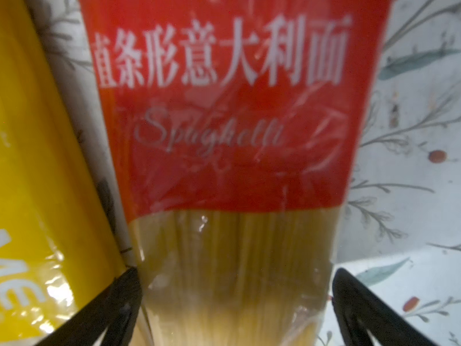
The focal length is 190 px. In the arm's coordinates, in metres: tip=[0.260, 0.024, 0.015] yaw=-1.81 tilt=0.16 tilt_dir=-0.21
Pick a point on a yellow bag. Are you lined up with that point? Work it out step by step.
Yellow bag: at (46, 260)
Where the gripper would land: (235, 265)
Offset right in the picture ≈ -0.069 m
Offset up in the picture ≈ 0.025 m
Picture right, in the arm's axes = (cos(yaw), sin(yaw)) = (cos(-1.81), sin(-1.81)) = (-0.237, -0.972)
Picture up, in the arm's axes = (-sin(yaw), cos(yaw)) = (0.972, -0.237)
Move = offset right × picture right + offset up × picture up = -0.069 × (-0.237, -0.972) + 0.025 × (0.972, -0.237) = (0.041, 0.061) m
Target = tip + move = (0.260, 0.024) + (0.041, 0.061) = (0.301, 0.085) m
Length of the move = √(0.041² + 0.061²) = 0.073 m
Lined up (within 0.02 m)? 0.073 ≥ 0.02, so no
